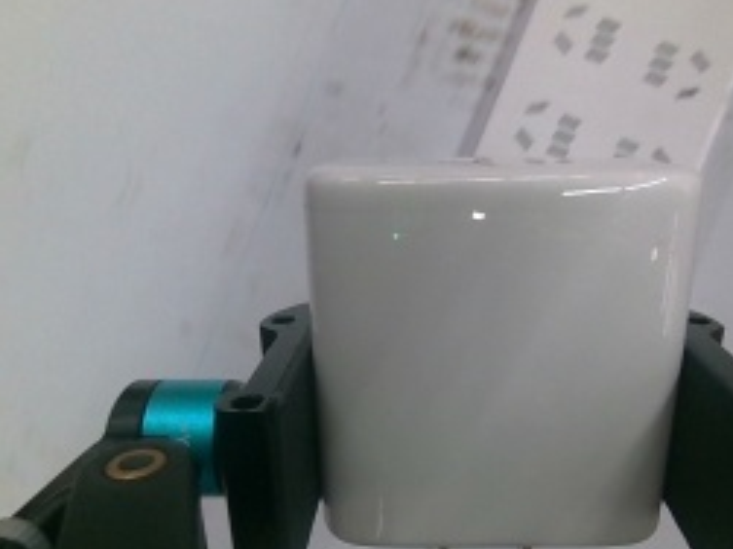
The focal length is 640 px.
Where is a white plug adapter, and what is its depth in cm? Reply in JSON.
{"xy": [500, 273], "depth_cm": 8.3}
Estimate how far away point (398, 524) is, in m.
0.095
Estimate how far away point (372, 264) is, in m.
0.083
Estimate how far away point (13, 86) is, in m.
0.285
